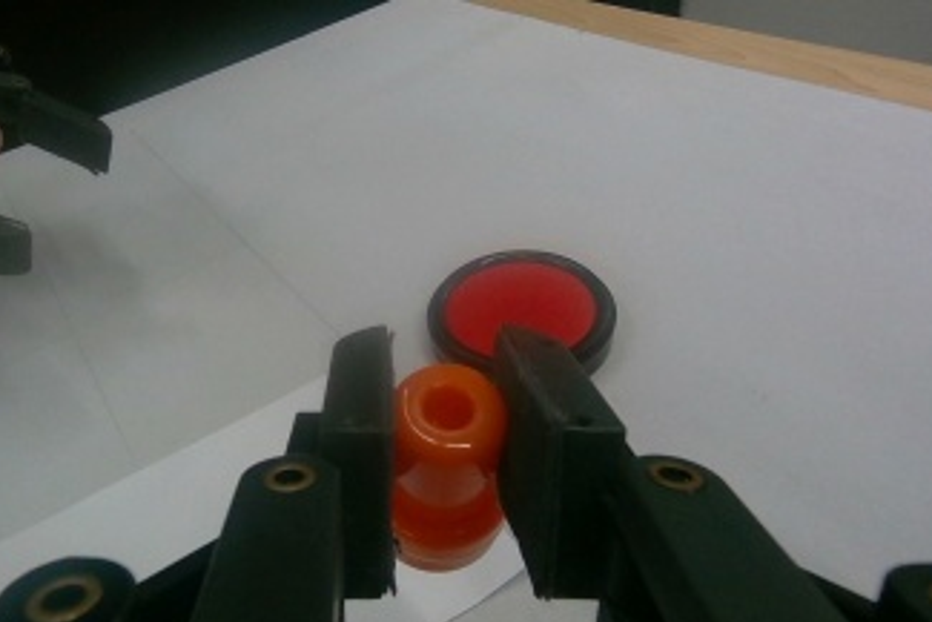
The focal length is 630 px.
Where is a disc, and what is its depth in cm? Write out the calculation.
Pixel: (520, 308)
Opposite edges: (428, 304), (614, 315)
Apparent span = sqrt((614 - 428)^2 + (315 - 304)^2) = 186 px
Actual span ≈ 6.8 cm
Depth = focal length * actual span / apparent span = 630 * 6.8 / 186 = 23.0 cm
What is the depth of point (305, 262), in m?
0.298
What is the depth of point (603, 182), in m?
0.304
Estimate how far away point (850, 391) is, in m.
0.199
